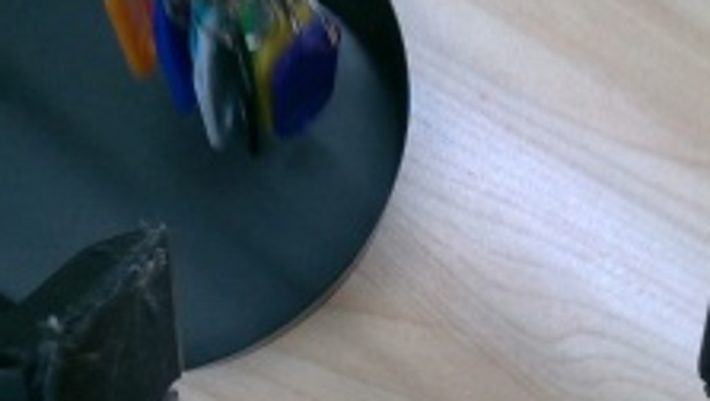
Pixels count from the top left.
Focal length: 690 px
> Is it the case that the point at [450, 367] lies farther from the camera than the blurred keys at [221, 36]?
yes
> Which would the camera see as farther away: the point at [160, 351] or the point at [186, 303]?
the point at [186, 303]
> Can you tell how far the point at [300, 300] is from the camera?
about 0.208 metres
